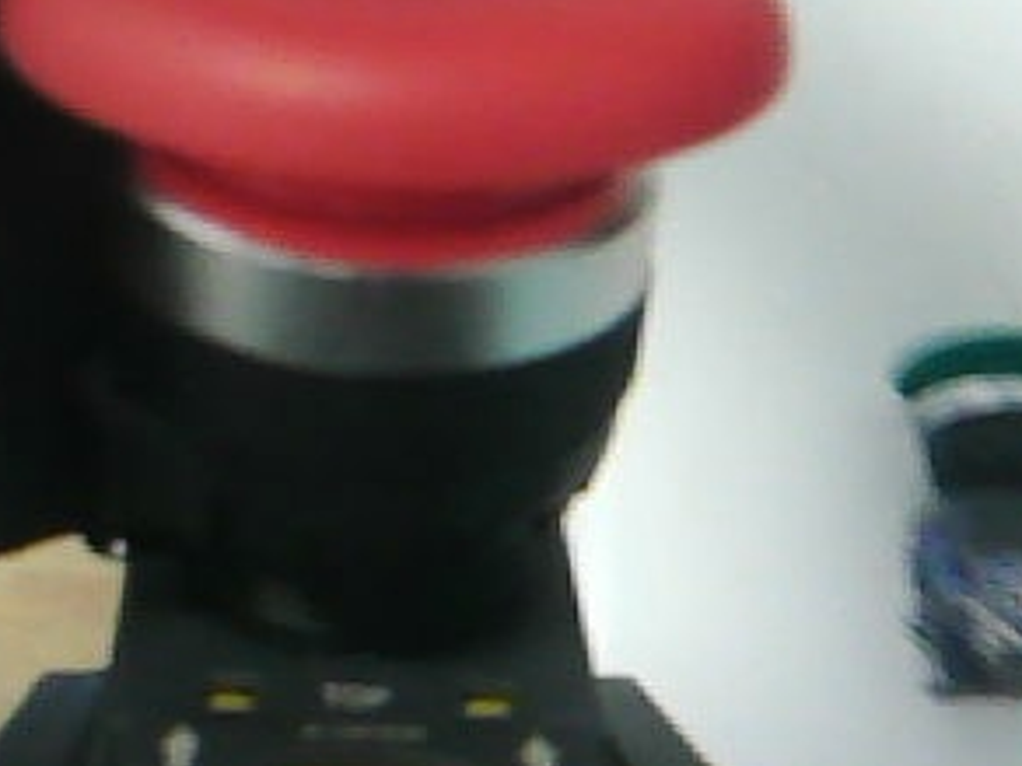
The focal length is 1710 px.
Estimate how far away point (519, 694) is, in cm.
10.0
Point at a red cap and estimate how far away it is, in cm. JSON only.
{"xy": [369, 50], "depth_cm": 7.9}
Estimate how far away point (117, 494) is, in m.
0.101
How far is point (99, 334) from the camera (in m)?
0.102
